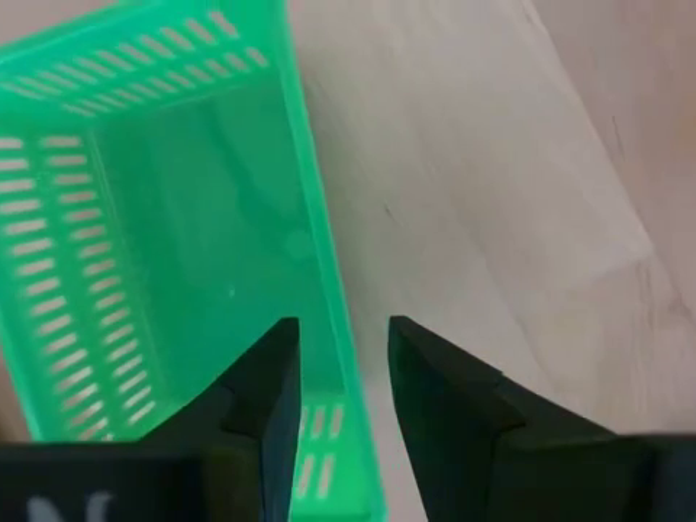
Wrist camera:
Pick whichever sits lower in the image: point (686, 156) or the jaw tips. The jaw tips are lower in the image.
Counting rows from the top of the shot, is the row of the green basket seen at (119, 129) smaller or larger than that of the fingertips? The row number is smaller for the green basket seen at (119, 129).
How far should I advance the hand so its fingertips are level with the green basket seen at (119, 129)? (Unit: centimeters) Close to 8.1 cm.
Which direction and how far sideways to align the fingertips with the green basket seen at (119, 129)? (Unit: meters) Approximately 0.079 m left.
